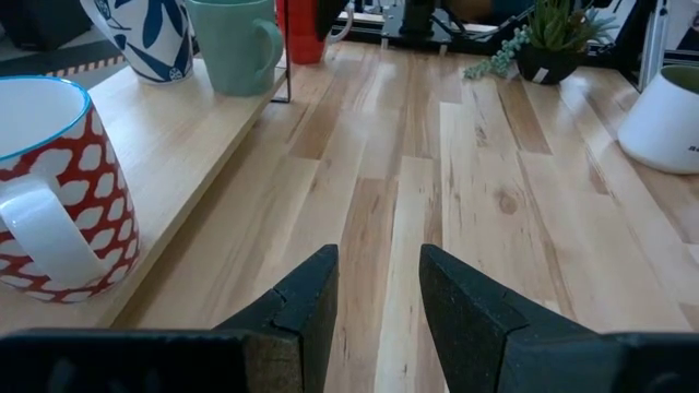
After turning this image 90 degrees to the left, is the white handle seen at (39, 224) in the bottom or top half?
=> bottom
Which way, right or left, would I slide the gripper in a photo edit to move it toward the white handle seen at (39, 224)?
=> left
